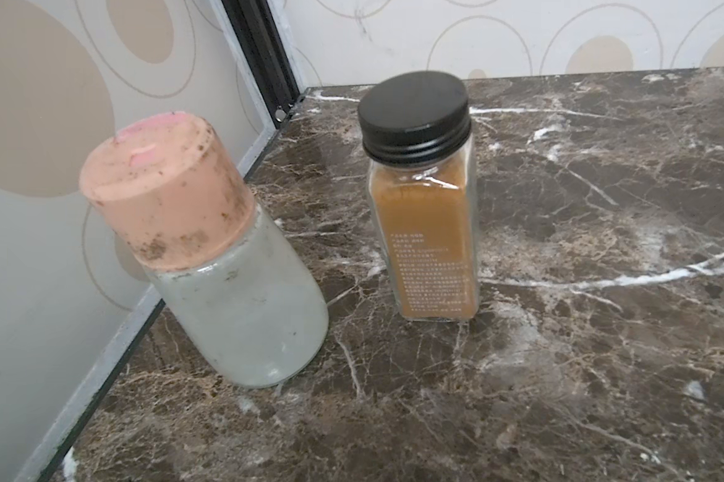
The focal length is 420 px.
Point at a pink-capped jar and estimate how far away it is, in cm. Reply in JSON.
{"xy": [226, 269], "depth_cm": 16.2}
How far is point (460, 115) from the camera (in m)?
0.148
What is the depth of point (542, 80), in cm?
35.5
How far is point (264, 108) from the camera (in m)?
0.440
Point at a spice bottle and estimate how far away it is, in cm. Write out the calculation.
Position in the image: (427, 230)
Edges: (408, 73), (443, 320)
Apparent span = sqrt((443 - 408)^2 + (320 - 73)^2) = 249 px
Real span: about 10.7 cm
Depth = focal length * real span / apparent span = 420 * 10.7 / 249 = 18.0 cm
